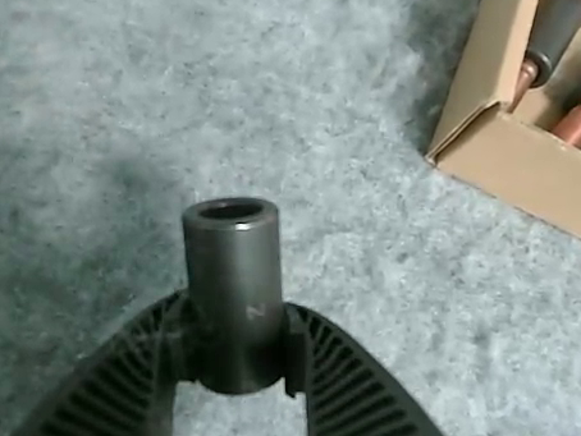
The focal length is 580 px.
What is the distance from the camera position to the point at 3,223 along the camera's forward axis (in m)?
0.150

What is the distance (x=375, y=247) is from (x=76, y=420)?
10.9 centimetres

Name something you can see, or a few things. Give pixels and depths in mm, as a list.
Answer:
- dark sleeve (232, 287): 101 mm
- box (563, 170): 166 mm

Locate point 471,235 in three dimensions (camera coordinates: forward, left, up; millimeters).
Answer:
(185, -57, -6)

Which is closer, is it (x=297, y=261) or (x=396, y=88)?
(x=297, y=261)

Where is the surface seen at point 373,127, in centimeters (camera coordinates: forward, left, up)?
(18.8, -2.7, 3.0)

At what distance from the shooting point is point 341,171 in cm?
18.0

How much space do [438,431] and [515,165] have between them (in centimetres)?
10.7

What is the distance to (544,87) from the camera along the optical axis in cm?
21.0

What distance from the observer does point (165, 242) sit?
0.159 meters

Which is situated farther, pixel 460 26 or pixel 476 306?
pixel 460 26

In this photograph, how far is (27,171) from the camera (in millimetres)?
155

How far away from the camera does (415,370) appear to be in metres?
0.166

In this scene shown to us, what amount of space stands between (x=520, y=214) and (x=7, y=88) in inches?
6.41

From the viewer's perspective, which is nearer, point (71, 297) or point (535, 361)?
point (71, 297)

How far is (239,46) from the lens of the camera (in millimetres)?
185

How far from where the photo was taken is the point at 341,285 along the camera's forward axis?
0.551 ft

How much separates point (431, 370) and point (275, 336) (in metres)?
0.074
